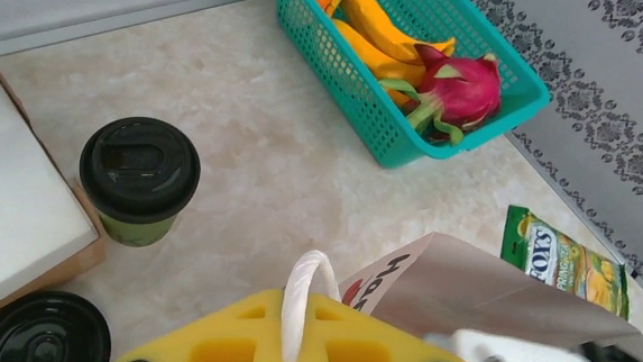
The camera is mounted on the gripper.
Poking the loose black lid at (40, 354) so it drifts away from the coffee at (139, 180): right or left side, as the camera sees it?
right
A guess about which side of the loose black lid at (40, 354) the coffee at (139, 180) is on turned out incorrect. Which side was guessed, right or left?
left
